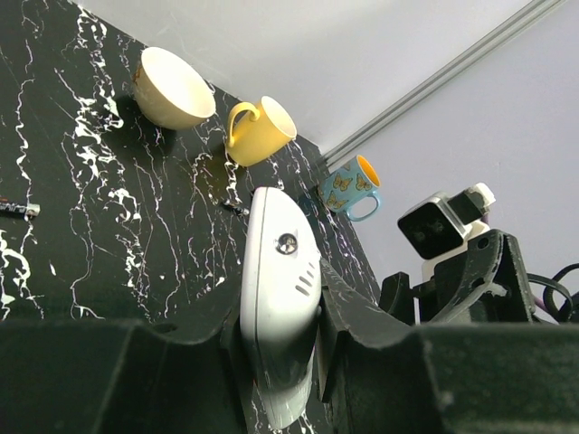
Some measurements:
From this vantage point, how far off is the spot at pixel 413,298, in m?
0.266
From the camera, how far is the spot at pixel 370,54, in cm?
74.1
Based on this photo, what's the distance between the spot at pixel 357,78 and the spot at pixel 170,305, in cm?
65.0
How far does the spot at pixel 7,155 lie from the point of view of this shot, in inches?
12.3
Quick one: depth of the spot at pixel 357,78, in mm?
787
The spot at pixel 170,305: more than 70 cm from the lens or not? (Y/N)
N
